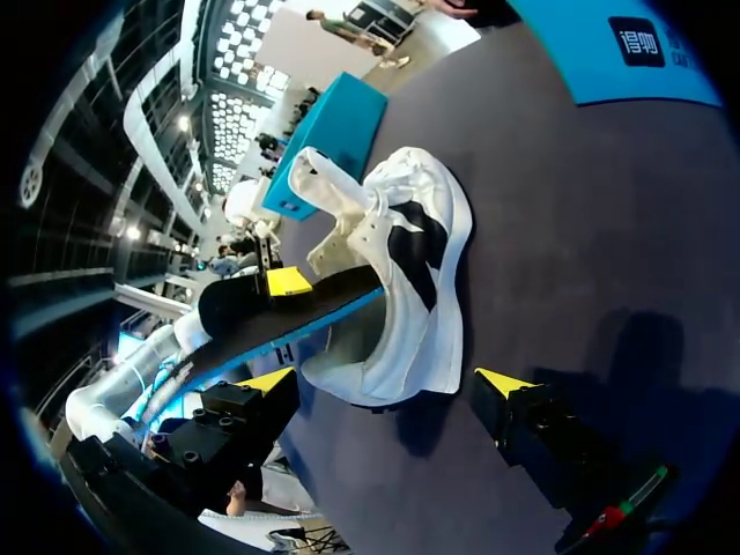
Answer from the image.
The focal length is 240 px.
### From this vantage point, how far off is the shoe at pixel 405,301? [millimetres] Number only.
173

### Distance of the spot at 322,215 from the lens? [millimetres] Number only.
585

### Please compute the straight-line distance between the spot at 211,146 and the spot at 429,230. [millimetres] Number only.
8553

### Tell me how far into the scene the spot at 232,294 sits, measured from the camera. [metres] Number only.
0.222

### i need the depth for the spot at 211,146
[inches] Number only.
204.2

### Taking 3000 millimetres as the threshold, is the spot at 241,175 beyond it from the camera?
Yes

